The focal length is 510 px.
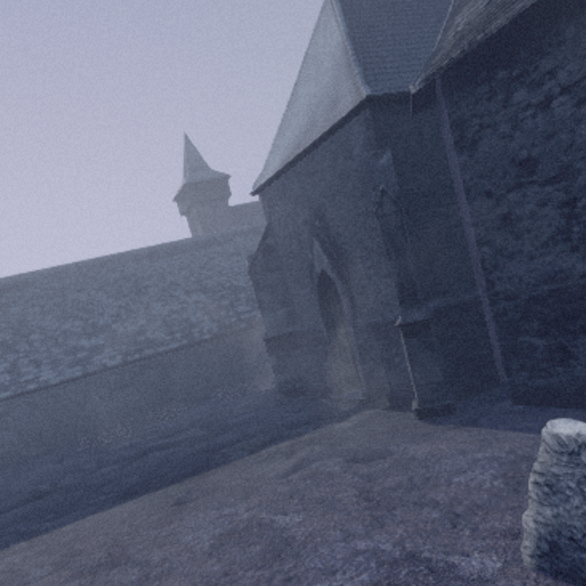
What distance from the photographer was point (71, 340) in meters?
24.3

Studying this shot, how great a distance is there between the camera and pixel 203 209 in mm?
45053

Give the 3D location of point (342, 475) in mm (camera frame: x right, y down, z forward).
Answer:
(947, 3594, 9708)

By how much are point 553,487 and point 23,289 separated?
28.1 metres

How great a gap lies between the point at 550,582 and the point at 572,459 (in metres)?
1.47

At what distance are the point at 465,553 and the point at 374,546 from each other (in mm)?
1199

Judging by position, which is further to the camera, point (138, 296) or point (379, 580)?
point (138, 296)

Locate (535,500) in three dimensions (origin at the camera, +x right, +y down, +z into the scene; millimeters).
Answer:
(2519, 2198, 5340)

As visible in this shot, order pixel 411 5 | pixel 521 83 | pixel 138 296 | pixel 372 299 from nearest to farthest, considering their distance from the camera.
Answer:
pixel 521 83 < pixel 372 299 < pixel 411 5 < pixel 138 296

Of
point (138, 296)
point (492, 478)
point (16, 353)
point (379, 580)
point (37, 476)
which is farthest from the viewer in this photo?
point (138, 296)

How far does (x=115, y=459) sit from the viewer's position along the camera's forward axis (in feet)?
53.1

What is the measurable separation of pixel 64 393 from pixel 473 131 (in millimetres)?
19523

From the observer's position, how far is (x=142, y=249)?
3121 cm

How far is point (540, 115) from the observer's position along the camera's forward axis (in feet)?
32.8

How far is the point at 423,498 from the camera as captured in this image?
7.83 meters

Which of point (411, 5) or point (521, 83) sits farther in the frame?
point (411, 5)

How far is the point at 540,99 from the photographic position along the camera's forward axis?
997 centimetres

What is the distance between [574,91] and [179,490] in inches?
421

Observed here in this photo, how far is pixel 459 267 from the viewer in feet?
45.9

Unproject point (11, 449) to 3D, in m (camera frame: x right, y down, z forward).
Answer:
(-12.60, 6.98, 20.96)

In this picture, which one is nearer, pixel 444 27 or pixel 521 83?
pixel 521 83

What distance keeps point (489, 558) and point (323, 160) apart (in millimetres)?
11637

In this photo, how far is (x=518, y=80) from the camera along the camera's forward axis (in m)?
10.3
